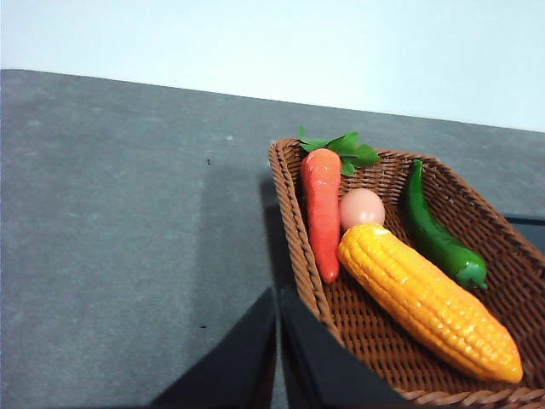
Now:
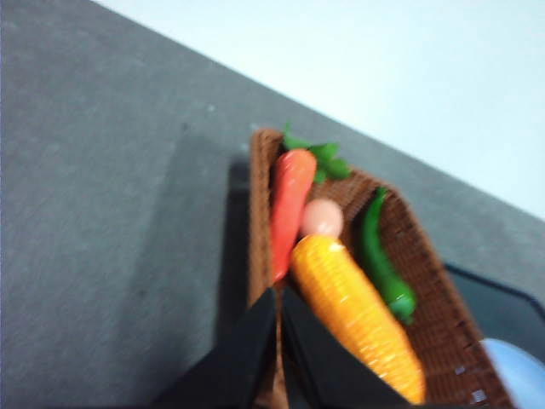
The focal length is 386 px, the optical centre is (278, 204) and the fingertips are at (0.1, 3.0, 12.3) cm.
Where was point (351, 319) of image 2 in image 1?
[419, 298]
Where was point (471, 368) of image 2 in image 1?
out of view
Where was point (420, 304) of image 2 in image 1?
[491, 266]
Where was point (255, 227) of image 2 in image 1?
[291, 233]
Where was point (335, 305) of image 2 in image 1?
[397, 288]
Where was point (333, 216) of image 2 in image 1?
[372, 203]
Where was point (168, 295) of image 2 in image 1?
[228, 323]
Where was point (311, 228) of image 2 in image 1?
[352, 220]
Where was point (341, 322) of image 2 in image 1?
[409, 303]
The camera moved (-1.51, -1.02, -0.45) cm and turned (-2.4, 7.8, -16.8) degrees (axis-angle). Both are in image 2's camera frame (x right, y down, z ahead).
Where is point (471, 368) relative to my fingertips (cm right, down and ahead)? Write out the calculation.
Same point in image 1: out of view, so can't triangulate
Depth by eye ≈ 28.7 cm
Right of the camera ≈ 14.2 cm
Down from the camera ≈ 12.1 cm
Offset = (right, down, depth) - fingertips = (14.2, 12.1, 28.7) - (0.1, 3.0, 12.3) = (14.1, 9.1, 16.4) cm
Would closing now pinch that exact spot? no
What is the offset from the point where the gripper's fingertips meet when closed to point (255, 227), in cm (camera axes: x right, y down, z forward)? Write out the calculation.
Same point in image 1: (291, 233)
Lens distortion: small
With the camera's turn undone = (291, 233) rotated by (2.4, -7.8, 16.8) degrees = (232, 212)
Parallax in x = 232 - 255 = -23 px
Pixels from centre = 232 - 278 = -46 px
Depth = (focal length · move right - pixels from centre · move ahead) / parallax = (386 · (-1.51) - (-46) · (-0.45)) / (-23) = (-582.86 - 20.7) / (-23) = -603.56 / (-23) = 26.2 cm
Right of the camera = (x - centre x) · depth / focal length = (255 - 278) · 26.2 / 386 = -1.6 cm
Down from the camera = (y - centre y) · depth / focal length = (227 - 204) · 26.2 / 386 = 1.6 cm
Offset = (right, down, depth) - fingertips = (-1.6, 1.6, 26.2) - (0.1, 3.0, 12.3) = (-1.7, -1.4, 13.9) cm
Would closing now pinch that exact spot? no
